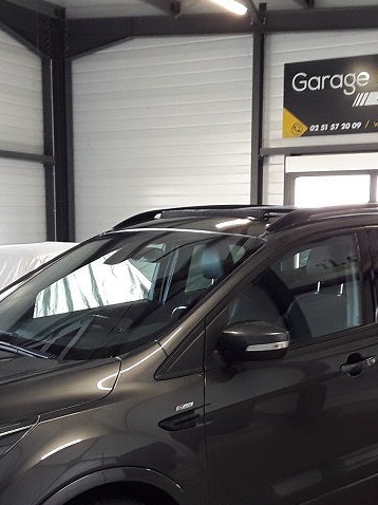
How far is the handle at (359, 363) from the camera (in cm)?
339.5
